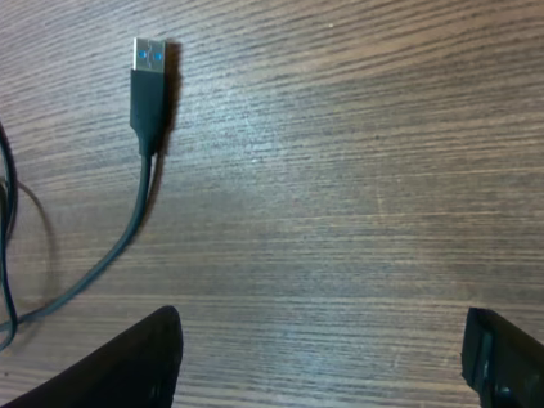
Please report the distance between the fingertips and the USB plug. Answer in a sentence.

The straight-line distance between the gripper tips and the USB plug is 0.134 m.

